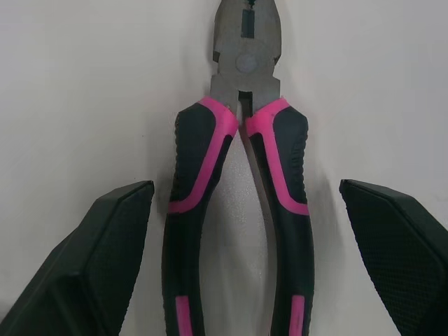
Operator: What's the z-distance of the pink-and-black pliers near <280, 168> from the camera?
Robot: Approximately 9.9 cm.
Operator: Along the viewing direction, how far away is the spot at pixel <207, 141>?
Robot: Approximately 9.6 cm.
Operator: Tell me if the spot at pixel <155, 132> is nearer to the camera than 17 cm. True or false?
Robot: True.
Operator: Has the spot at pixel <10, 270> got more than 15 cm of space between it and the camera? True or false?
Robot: False.
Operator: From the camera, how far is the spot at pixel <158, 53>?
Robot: Approximately 11.2 cm.
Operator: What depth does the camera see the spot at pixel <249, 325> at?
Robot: Approximately 10.3 cm.
